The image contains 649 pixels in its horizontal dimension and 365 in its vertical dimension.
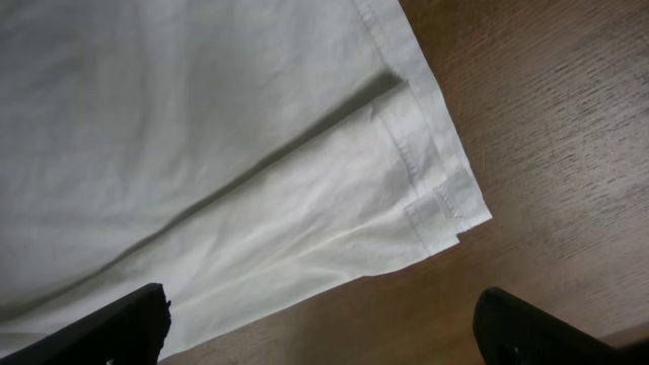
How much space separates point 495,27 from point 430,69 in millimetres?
37

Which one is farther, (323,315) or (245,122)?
(323,315)

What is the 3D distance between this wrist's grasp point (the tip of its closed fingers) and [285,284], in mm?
162

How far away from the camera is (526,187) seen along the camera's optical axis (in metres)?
0.198

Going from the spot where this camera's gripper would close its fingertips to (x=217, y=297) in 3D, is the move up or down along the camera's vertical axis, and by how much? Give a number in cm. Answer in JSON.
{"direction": "down", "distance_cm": 5.8}

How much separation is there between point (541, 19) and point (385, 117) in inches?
3.56

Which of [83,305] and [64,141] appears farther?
[83,305]

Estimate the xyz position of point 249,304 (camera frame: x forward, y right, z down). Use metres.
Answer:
(0.261, -0.057, 0.098)

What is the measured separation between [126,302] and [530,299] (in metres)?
0.249

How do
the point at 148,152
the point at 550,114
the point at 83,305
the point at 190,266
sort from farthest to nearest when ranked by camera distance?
the point at 83,305
the point at 190,266
the point at 148,152
the point at 550,114

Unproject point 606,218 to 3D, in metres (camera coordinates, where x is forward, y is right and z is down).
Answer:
(0.199, 0.174, 0.023)

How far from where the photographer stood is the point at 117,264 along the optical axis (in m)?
0.262

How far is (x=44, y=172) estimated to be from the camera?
23.8 cm

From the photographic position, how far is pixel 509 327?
0.259ft

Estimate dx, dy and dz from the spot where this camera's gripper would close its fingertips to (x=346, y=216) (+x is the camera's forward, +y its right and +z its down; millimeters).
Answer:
(126, 17, -11)

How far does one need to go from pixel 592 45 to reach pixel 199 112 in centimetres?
22.1

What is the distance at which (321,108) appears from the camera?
19.6 centimetres

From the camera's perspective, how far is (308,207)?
22.2 cm

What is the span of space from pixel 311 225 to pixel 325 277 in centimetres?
4.4

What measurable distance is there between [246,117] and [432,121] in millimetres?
111

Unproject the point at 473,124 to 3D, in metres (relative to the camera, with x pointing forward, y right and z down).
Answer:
(0.188, 0.087, -0.033)

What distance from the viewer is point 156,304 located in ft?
0.292

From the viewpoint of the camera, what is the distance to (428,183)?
0.673ft

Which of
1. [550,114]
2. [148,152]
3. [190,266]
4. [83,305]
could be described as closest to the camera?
[550,114]

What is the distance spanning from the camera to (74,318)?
29.3 centimetres

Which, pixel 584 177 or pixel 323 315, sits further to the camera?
pixel 323 315

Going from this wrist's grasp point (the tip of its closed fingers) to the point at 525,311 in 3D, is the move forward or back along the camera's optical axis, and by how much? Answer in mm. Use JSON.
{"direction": "back", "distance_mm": 20}
